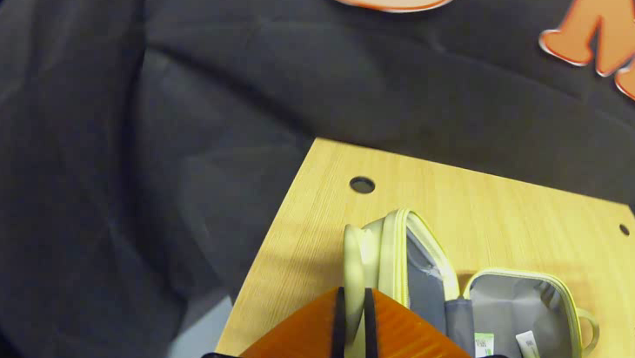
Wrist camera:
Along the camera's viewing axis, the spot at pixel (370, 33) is 43.8 cm out.
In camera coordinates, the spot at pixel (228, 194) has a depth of 79.6 cm.
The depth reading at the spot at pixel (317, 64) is 52.7 cm.
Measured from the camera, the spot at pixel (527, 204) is 58.0 cm away.
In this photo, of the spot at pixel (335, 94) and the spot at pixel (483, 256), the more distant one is the spot at pixel (335, 94).
